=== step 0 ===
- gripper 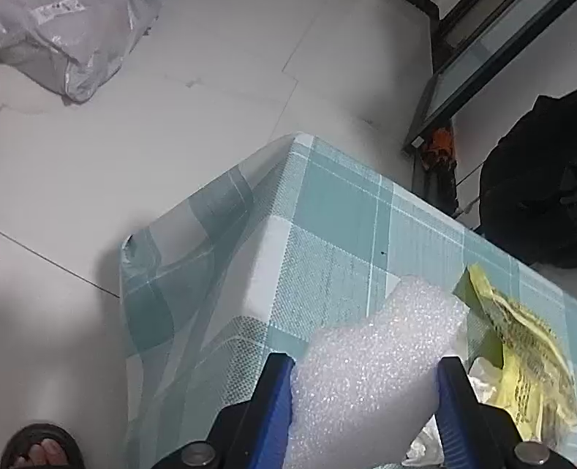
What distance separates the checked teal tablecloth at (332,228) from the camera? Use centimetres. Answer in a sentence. Its depth is about 28.4 cm.
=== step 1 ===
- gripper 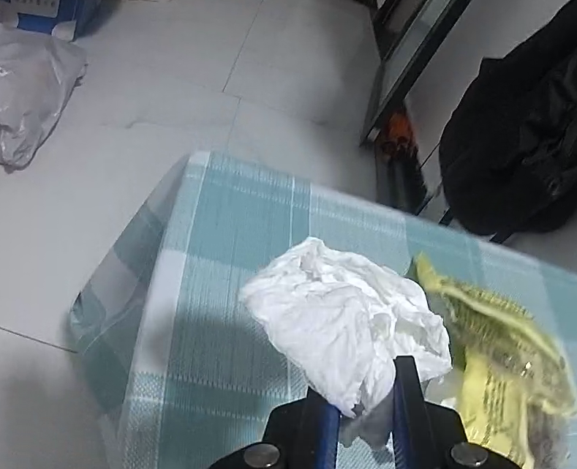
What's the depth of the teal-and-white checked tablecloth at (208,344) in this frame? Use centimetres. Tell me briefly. Looks like 20.9 cm.
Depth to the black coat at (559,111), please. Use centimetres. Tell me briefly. Roughly 47.2 cm from the viewpoint.
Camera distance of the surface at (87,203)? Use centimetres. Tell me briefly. Around 75.4 cm.
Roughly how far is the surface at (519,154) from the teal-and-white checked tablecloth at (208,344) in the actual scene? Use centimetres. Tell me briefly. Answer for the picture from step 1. About 48.9 cm.
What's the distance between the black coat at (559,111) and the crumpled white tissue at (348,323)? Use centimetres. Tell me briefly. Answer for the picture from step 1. About 51.9 cm.
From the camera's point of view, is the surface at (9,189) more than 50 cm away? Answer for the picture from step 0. Yes
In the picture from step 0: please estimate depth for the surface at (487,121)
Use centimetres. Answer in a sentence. I'd say 110.9 cm.
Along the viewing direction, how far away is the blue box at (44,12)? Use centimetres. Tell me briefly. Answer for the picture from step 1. 96.3 cm or so.
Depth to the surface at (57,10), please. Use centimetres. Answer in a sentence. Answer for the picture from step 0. That's 68.6 cm.
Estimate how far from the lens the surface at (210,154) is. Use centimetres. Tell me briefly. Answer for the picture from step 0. Looks like 87.4 cm.
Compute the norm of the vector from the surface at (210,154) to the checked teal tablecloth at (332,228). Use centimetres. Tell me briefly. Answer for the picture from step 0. Somewhere around 63.6 cm.
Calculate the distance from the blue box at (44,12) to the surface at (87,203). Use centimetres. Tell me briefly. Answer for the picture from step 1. Best guess: 64.3 cm.
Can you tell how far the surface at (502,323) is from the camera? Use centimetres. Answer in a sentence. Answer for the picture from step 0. The surface at (502,323) sits about 27.1 cm away.
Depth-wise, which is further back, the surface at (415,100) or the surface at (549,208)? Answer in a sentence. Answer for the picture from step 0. The surface at (415,100) is deeper.
